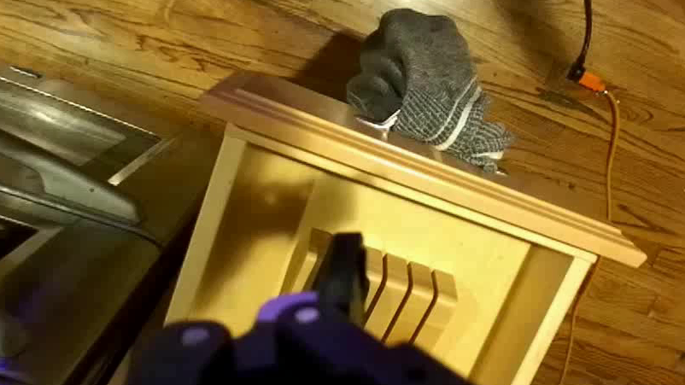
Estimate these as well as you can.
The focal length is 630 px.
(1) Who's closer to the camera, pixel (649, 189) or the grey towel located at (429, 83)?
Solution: The grey towel located at (429, 83)
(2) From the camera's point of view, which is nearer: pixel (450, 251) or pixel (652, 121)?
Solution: Pixel (450, 251)
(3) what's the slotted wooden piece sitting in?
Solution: the open drawer
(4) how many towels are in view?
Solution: just one
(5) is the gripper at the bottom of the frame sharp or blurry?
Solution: It's dark and blurry.
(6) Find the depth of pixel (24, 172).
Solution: Roughly 769 millimetres
